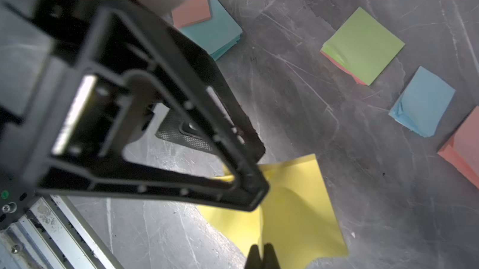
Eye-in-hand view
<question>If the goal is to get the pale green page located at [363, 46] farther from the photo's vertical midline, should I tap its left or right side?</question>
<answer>left</answer>
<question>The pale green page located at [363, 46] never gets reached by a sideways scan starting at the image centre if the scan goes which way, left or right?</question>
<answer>left</answer>
